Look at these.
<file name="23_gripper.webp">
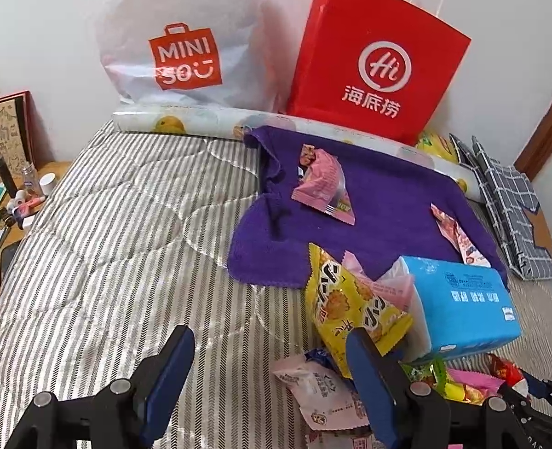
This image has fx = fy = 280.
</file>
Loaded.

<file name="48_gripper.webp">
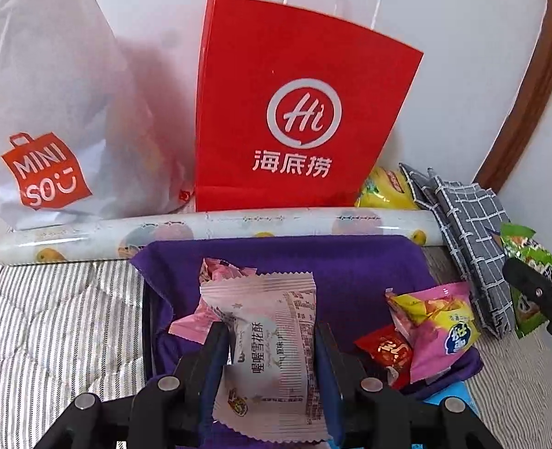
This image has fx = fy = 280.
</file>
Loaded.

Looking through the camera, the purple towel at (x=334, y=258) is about 33.8 centimetres away.
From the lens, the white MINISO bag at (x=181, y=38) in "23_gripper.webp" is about 29.0 centimetres away.
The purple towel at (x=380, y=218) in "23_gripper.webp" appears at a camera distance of 33.4 centimetres.
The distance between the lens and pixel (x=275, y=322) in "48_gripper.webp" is 10.4 centimetres.
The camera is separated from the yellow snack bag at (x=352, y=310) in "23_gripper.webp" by 16.6 centimetres.
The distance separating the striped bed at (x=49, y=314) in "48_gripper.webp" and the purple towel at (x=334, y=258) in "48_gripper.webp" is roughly 33.4 centimetres.
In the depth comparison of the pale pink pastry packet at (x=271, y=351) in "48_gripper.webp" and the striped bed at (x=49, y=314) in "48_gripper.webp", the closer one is the pale pink pastry packet.
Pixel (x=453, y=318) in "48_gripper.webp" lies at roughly 21.5 centimetres from the camera.
